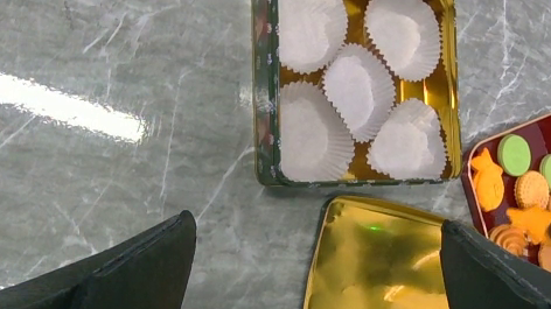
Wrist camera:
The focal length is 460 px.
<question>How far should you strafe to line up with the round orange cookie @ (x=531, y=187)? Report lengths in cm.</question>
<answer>21.7 centimetres to the right.</answer>
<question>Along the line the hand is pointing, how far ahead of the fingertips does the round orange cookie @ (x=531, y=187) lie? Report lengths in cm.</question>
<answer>22.4 centimetres.</answer>
